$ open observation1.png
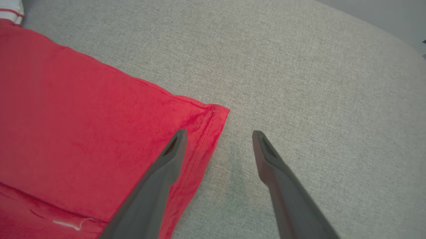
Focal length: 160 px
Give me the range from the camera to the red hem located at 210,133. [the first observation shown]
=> 6.3 inches
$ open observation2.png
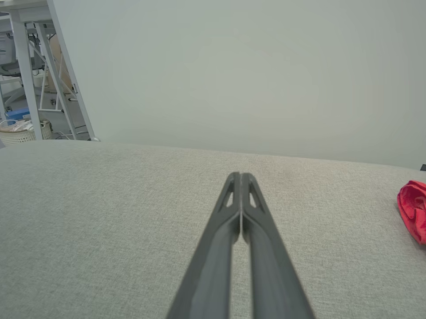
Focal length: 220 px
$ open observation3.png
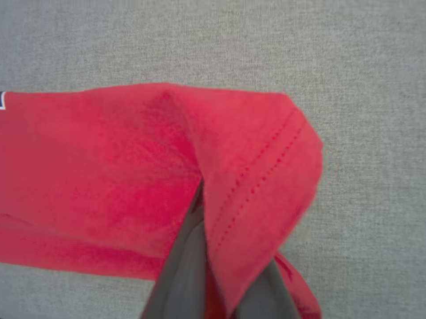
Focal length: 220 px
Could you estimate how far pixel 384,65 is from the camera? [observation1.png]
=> 8.3 inches
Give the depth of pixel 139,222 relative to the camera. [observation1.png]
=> 2.1 inches
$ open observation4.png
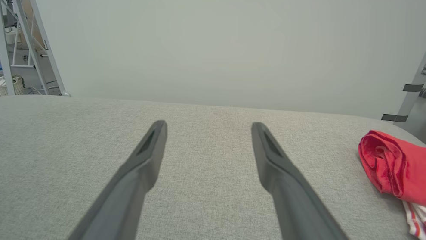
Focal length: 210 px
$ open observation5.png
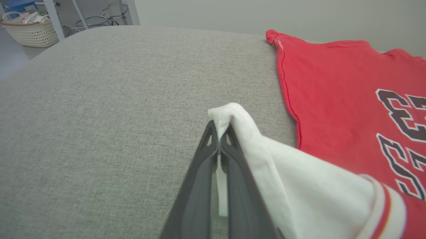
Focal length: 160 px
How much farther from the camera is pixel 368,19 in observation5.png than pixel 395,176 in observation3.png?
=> 13.5 inches
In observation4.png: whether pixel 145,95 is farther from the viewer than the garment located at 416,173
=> yes
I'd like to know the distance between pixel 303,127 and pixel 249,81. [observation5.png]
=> 3.4 inches
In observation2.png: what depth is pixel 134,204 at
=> 13.1 inches
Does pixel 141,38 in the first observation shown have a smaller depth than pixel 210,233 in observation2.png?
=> no
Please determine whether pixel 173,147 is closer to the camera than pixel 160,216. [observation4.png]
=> no
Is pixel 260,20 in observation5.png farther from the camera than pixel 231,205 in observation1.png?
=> yes
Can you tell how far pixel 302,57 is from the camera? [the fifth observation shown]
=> 10.1 inches
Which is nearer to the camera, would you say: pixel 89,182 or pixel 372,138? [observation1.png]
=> pixel 89,182
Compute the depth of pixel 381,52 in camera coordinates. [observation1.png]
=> 8.5 inches
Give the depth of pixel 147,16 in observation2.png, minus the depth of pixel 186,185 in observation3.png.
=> 19.4 inches
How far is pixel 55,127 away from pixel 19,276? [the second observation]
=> 78.4 inches
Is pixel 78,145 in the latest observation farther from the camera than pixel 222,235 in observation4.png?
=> no
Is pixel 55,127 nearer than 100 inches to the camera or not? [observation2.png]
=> yes
